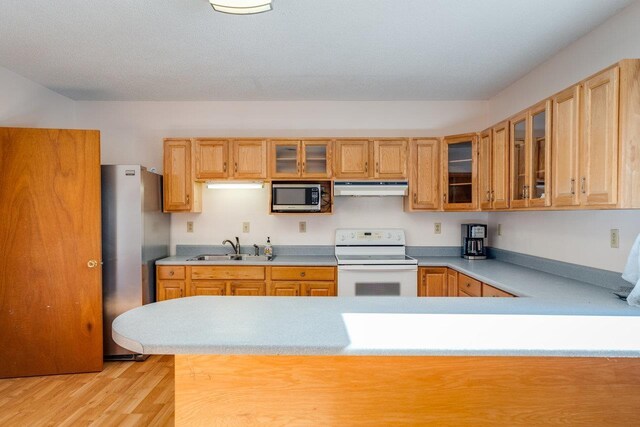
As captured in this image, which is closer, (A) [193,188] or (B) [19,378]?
(B) [19,378]

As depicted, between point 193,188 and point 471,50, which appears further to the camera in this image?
point 193,188

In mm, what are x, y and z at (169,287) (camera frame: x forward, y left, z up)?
(3555, 1476, -726)

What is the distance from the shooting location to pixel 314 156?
3.76 meters

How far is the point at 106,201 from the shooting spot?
3.21m

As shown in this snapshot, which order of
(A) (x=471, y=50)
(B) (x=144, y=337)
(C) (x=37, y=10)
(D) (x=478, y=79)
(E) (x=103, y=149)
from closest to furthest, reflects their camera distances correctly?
(B) (x=144, y=337)
(C) (x=37, y=10)
(A) (x=471, y=50)
(D) (x=478, y=79)
(E) (x=103, y=149)

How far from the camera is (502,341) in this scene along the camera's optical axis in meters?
1.26

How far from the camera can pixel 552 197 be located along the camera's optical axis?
2.25 metres

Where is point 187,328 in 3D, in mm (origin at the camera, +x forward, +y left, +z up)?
(1363, 498, -433)

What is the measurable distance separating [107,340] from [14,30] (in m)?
2.50

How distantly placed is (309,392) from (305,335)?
0.26 metres

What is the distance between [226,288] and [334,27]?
2.48 meters

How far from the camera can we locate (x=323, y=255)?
13.3ft

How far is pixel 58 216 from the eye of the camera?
2.91m

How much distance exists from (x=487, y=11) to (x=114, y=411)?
3.51 meters

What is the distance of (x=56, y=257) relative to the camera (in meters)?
2.93

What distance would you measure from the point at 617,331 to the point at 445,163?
2.50 meters

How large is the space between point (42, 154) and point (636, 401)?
153 inches

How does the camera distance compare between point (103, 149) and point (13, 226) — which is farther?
point (103, 149)

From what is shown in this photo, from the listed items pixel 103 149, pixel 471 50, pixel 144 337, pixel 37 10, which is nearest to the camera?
pixel 144 337

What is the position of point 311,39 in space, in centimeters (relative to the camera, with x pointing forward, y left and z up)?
(257, 6, 123)

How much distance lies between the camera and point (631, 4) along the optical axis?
2.11 m

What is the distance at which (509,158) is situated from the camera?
9.37 ft
